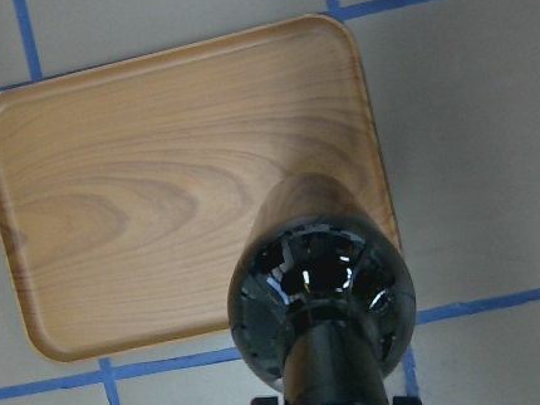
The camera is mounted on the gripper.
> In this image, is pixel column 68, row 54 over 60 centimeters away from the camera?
No
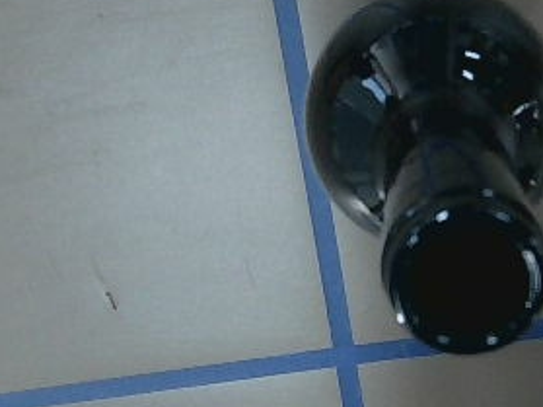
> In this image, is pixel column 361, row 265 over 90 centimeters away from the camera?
No
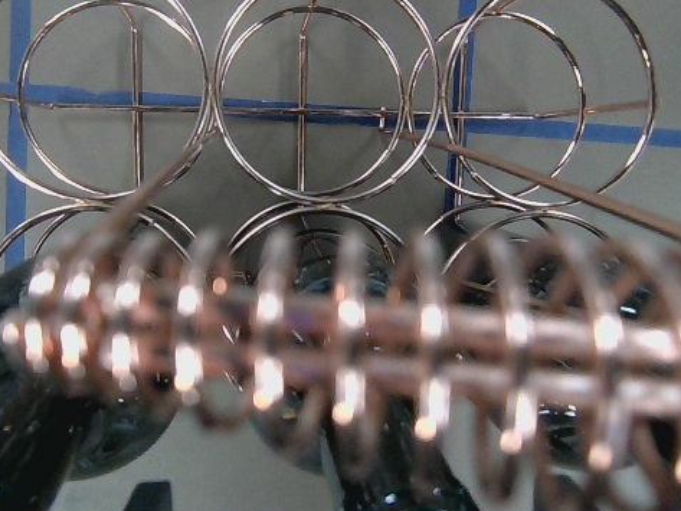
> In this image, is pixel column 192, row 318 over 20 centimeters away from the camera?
No
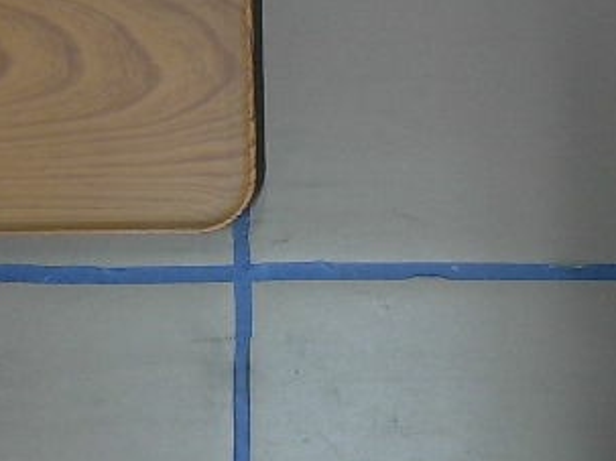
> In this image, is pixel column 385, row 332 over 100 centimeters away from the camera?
No
